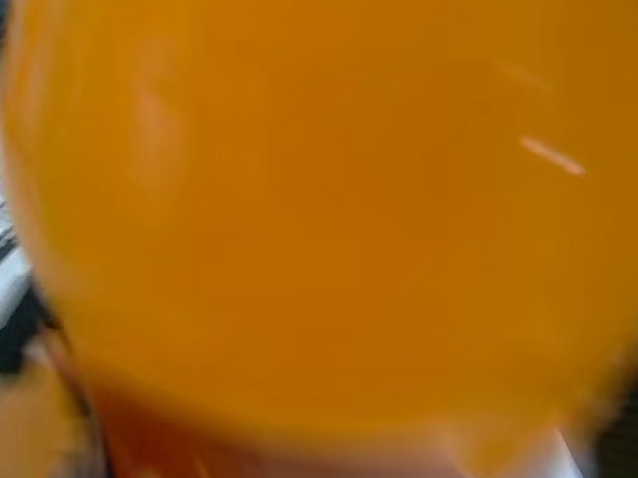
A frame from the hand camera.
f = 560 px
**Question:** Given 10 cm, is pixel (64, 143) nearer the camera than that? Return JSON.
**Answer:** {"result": true}

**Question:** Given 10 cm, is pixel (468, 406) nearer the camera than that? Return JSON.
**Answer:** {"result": true}

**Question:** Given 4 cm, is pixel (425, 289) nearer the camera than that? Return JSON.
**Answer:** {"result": false}

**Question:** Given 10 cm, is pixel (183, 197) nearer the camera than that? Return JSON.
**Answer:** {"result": true}

